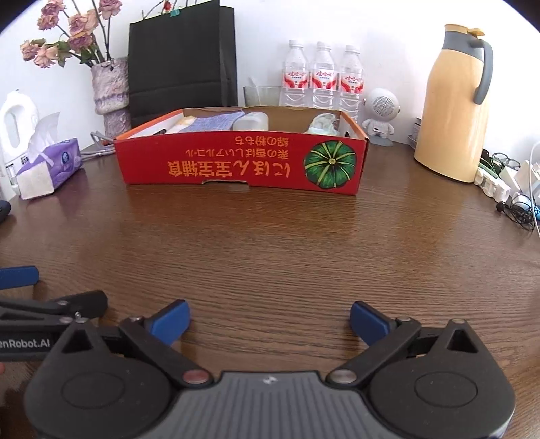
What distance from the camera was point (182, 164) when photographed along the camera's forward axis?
11.44 inches

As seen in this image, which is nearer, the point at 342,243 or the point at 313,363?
the point at 313,363

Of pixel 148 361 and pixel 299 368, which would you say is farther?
pixel 299 368

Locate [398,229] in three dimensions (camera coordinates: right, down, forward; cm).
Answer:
(13.2, -1.4, 23.7)

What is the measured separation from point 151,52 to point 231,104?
245mm

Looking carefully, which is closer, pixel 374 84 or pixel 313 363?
pixel 313 363

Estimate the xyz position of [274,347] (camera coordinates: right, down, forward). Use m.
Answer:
(0.002, 0.062, 0.140)

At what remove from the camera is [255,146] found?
0.265 m

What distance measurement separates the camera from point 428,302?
162 mm

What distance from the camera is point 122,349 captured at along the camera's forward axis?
7.5 cm

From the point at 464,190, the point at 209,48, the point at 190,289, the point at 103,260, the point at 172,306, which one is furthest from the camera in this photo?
the point at 209,48

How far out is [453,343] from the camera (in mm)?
69

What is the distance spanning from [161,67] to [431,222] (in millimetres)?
598

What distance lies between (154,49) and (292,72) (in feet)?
1.065

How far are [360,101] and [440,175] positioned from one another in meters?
0.247

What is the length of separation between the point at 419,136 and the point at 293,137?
1.102ft

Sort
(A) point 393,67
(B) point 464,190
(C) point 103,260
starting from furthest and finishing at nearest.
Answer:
(A) point 393,67 → (B) point 464,190 → (C) point 103,260

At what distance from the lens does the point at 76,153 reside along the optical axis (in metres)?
0.388

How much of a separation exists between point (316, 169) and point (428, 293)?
17.7 cm

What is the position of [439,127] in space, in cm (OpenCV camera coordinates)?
(30.6, -21.0, 34.4)

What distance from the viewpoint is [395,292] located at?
0.172 metres

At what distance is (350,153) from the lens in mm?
254

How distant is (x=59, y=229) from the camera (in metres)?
0.235
